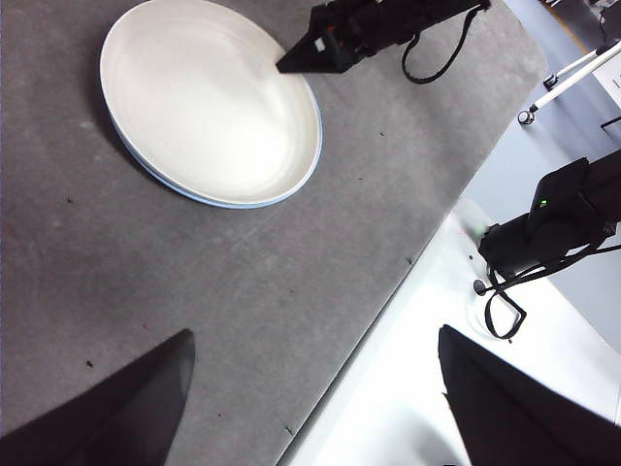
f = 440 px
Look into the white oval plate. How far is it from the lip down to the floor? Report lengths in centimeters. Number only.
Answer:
2.0
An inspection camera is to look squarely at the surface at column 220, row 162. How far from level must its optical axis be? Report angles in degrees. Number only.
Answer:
87
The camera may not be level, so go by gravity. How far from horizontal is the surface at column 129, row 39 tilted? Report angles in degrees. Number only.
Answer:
43
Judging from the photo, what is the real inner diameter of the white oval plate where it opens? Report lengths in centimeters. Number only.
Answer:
20.4
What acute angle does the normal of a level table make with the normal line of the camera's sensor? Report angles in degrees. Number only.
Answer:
36
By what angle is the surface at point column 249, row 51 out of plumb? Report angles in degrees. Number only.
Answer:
62
